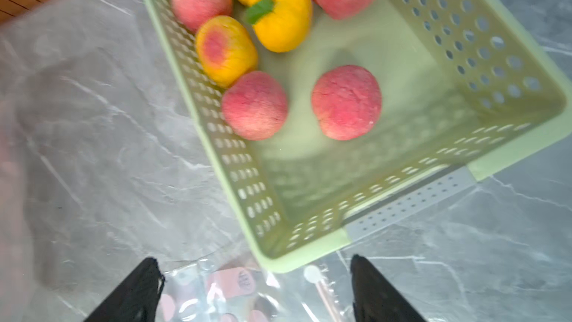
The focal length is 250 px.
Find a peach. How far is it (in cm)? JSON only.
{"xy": [346, 101], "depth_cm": 19.6}
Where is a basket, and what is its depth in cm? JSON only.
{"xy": [532, 126], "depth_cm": 14.1}
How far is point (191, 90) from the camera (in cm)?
22.2
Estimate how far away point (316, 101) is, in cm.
21.5
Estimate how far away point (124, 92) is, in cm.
34.3
